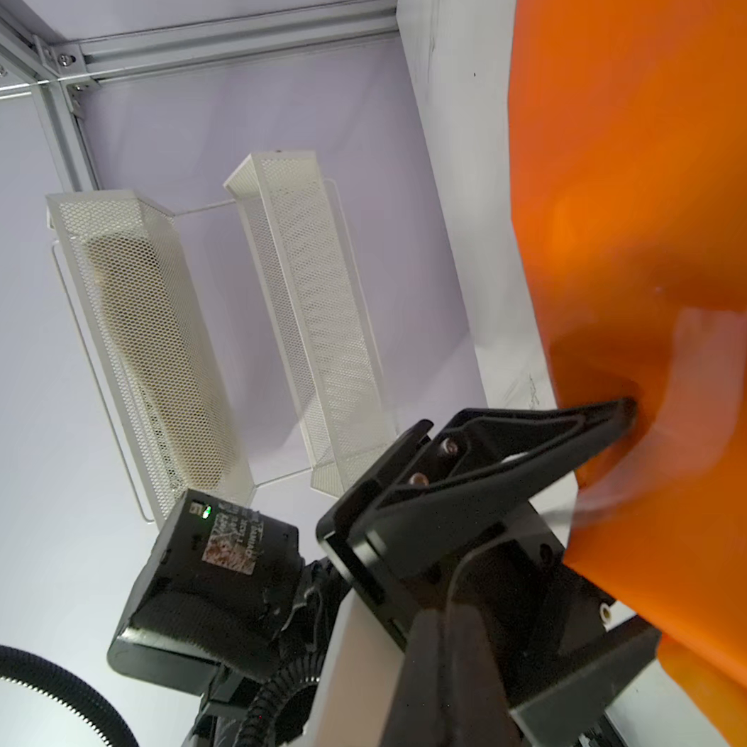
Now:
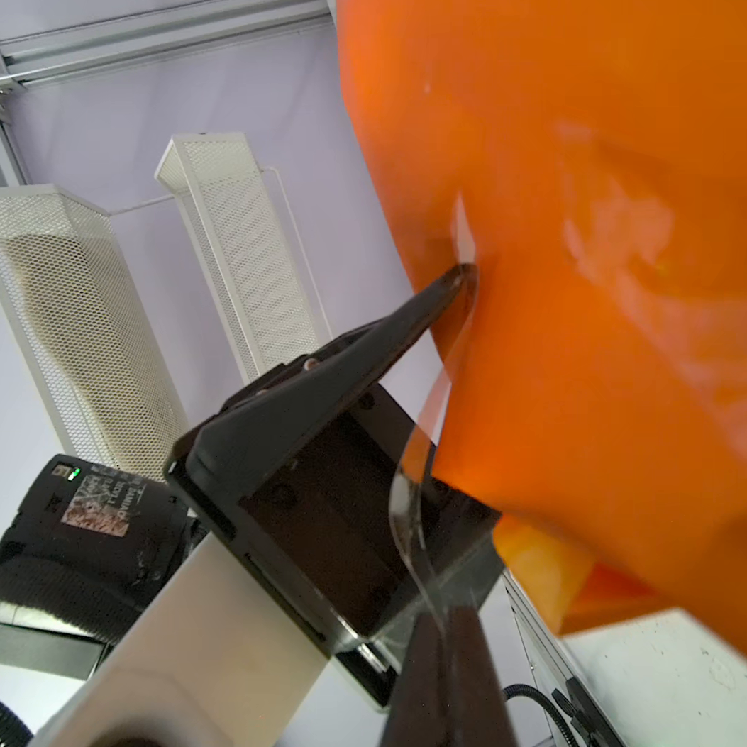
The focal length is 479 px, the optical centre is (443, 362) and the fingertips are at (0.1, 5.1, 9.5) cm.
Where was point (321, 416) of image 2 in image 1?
[486, 519]
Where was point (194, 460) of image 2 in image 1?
[359, 536]
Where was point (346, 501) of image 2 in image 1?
[481, 579]
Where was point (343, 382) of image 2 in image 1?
[511, 496]
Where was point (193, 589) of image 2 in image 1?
[355, 654]
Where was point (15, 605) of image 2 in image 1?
[161, 634]
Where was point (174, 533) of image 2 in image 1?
[291, 571]
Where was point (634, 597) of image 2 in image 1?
out of view
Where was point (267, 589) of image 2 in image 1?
[402, 648]
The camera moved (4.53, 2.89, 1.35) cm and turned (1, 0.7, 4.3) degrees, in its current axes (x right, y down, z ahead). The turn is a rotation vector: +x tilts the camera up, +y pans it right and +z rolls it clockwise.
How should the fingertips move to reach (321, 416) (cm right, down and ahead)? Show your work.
Match in image 1: (486, 519)
Lens distortion: small
With the camera's turn undone = (486, 519) rotated by (-1, -0.7, -4.3) degrees = (492, 525)
Disparity in x = 492 - 321 = 171 px
Pixels from centre = 492 - 443 = 49 px
Depth = (focal length · move right - pixels from centre · move ahead) / disparity = (479 · 4.53 - 49 · 1.35) / 171 = (2169.87 - 66.15) / 171 = 2103.72 / 171 = 12.3 cm
Right of the camera = (x - centre x) · depth / focal length = (321 - 443) · 12.3 / 479 = -3.1 cm
Down from the camera = (y - centre y) · depth / focal length = (416 - 362) · 12.3 / 479 = 1.4 cm
Offset = (right, down, depth) - fingertips = (-3.1, 1.4, 12.3) - (0.1, 5.1, 9.5) = (-3.2, -3.7, 2.8) cm
If I closed now, would that point be between the fingertips? no
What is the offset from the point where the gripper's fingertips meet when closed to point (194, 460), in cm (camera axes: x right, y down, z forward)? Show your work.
Match in image 1: (359, 536)
Lens distortion: small
With the camera's turn undone = (359, 536) rotated by (-1, -0.7, -4.3) degrees = (366, 552)
Disparity in x = 366 - 194 = 172 px
Pixels from centre = 366 - 443 = -77 px
Depth = (focal length · move right - pixels from centre · move ahead) / disparity = (479 · 4.53 - (-77) · 1.35) / 172 = (2169.87 - (-103.95)) / 172 = 2273.82 / 172 = 13.2 cm
Right of the camera ≈ -6.9 cm
Down from the camera ≈ 2.5 cm
Offset = (right, down, depth) - fingertips = (-6.9, 2.5, 13.2) - (0.1, 5.1, 9.5) = (-7.0, -2.6, 3.7) cm
If I closed now, would that point be between the fingertips? no
